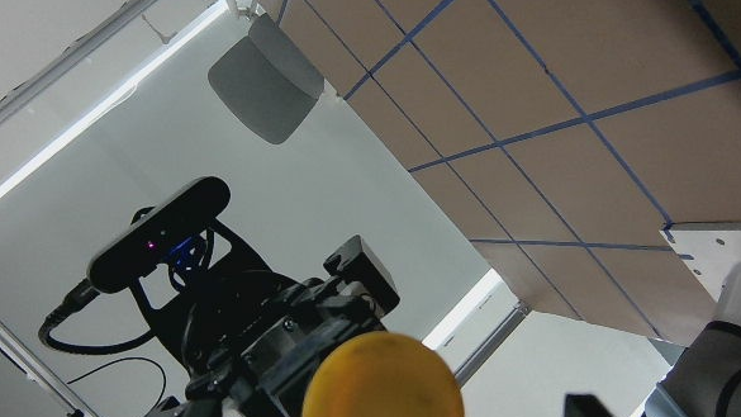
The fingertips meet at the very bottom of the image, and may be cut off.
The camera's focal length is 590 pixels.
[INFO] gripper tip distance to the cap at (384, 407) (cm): 2.9
